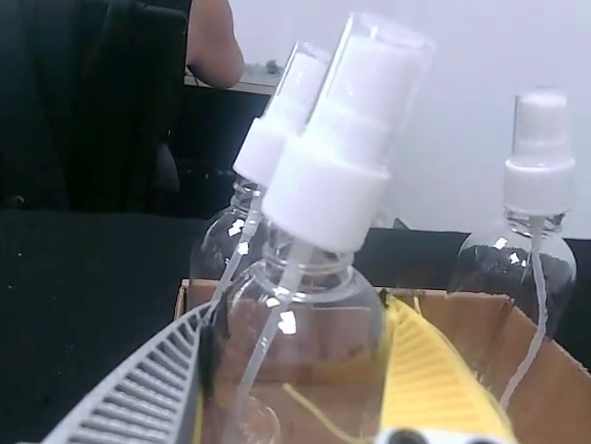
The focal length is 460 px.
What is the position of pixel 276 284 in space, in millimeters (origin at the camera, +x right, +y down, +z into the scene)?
(-4, 14, 103)

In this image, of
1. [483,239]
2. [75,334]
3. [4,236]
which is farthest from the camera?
[4,236]

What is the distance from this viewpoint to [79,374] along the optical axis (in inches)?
8.28

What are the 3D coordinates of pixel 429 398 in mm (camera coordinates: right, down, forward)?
(26, 34, 92)

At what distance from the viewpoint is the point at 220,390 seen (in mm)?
106

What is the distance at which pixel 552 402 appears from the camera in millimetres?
189

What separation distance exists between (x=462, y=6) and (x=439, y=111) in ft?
0.748

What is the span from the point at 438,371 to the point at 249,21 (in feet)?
5.873

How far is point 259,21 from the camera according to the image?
5.554ft

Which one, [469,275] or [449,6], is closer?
[469,275]

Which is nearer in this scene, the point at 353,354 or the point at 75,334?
the point at 353,354

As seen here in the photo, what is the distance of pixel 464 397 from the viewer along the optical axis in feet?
0.304

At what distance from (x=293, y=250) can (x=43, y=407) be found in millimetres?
155

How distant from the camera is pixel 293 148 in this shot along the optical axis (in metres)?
0.097

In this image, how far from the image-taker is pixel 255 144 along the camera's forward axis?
12.7cm

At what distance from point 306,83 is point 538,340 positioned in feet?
0.432

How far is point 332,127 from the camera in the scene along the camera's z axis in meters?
0.093

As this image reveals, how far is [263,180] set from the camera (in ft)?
0.416

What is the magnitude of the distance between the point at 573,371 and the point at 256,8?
1725mm

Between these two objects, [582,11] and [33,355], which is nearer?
[33,355]

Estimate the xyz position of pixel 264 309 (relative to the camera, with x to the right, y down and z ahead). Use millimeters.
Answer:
(-7, 19, 102)

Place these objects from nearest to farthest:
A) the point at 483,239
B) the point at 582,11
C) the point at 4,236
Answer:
the point at 483,239 < the point at 4,236 < the point at 582,11

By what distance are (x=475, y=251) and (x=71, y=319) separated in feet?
0.657
